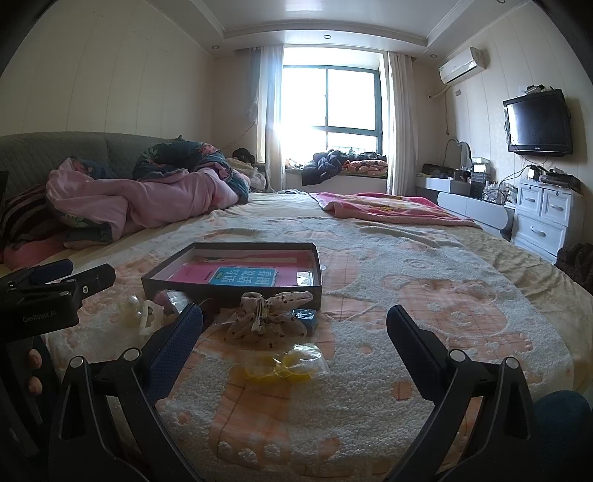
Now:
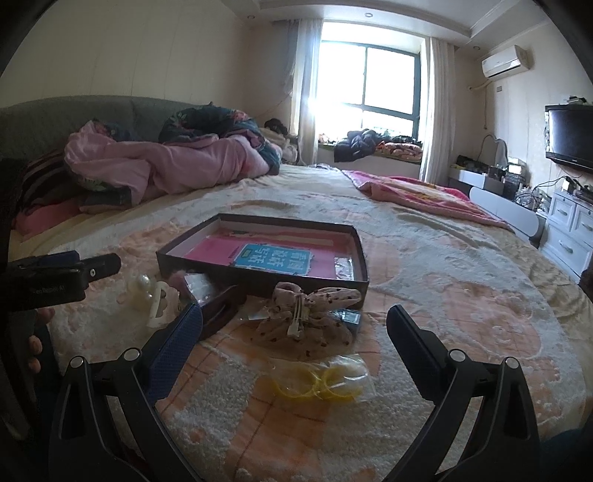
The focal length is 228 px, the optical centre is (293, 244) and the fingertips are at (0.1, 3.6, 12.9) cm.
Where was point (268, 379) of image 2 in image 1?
[240, 367]
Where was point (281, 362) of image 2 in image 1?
[249, 352]
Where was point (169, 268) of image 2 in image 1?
[154, 290]
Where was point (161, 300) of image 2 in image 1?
[148, 315]
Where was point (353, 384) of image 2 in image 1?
[308, 364]
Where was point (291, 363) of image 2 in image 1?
[256, 353]
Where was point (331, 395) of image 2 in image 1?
[289, 374]
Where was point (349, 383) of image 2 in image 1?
[305, 364]
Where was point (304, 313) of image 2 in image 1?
[264, 313]
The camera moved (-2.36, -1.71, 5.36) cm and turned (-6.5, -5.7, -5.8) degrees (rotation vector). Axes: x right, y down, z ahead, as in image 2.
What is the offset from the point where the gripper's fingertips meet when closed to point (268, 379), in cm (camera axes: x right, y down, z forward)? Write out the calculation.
Same point in image 1: (240, 367)
Lens distortion: large, but it mostly cancels out here
Without the rotation = (240, 367) rotated by (6.5, 5.7, 5.8) degrees = (255, 329)
Parallax in y = 329 - 379 = -50 px
Pixels from centre = 329 - 244 = 85 px
Depth = (focal length * move down - pixels from centre * move ahead) / parallax = (228 * (-1.71) - 85 * 5.36) / (-50) = (-389.88 - 455.6) / (-50) = -845.48 / (-50) = 16.9 cm
Right of the camera: about -2.2 cm
Down from the camera: about 11.5 cm
Offset = (right, down, depth) - fingertips = (-2.2, 11.5, 16.9) - (0.1, 3.6, 12.9) = (-2.3, 7.9, 4.0) cm
Would the fingertips close on that exact spot? no
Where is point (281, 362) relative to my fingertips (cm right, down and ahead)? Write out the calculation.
Same point in image 1: (249, 352)
Lens distortion: large, but it mostly cancels out here
Without the rotation = (249, 352) rotated by (6.5, 5.7, 5.8) degrees = (265, 317)
Parallax in y = 317 - 362 = -45 px
Pixels from centre = 317 - 244 = 73 px
Depth = (focal length * move down - pixels from centre * move ahead) / parallax = (228 * (-1.71) - 73 * 5.36) / (-45) = (-389.88 - 391.28) / (-45) = -781.16 / (-45) = 17.4 cm
Right of the camera: about -1.0 cm
Down from the camera: about 10.0 cm
Offset = (right, down, depth) - fingertips = (-1.0, 10.0, 17.4) - (0.1, 3.6, 12.9) = (-1.1, 6.4, 4.5) cm
Would the fingertips close on that exact spot? no
